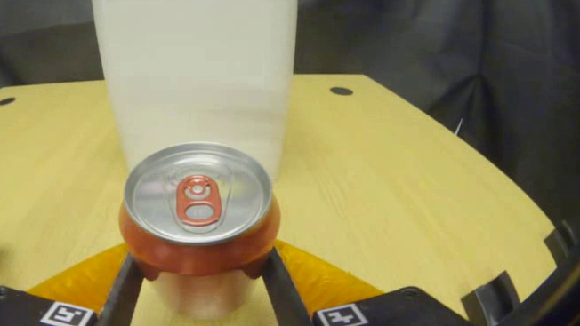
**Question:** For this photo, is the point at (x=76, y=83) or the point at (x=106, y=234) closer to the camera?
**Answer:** point at (x=106, y=234)

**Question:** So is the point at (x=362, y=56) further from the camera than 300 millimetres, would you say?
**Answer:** Yes

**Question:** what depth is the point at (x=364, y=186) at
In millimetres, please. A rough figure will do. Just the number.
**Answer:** 352

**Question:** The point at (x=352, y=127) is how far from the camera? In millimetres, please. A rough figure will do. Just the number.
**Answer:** 483

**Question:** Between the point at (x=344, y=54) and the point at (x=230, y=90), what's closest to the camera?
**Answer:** point at (x=230, y=90)

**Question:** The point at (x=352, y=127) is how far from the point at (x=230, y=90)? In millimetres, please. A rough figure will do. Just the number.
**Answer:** 287

